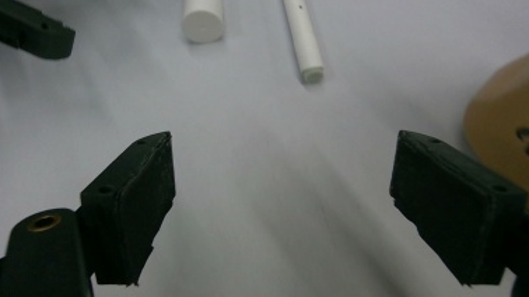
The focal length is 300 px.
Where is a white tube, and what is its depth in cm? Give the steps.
Pixel: (203, 6)
Edges: (185, 2), (221, 2)
Size in pixels = 221 - 185 = 36 px
True size ≈ 2.1 cm
Distance from the camera = focal length × true size / size in pixels = 300 × 2.1 / 36 = 17.5 cm
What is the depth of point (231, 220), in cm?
13.4
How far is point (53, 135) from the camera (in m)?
0.167
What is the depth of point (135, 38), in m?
0.197
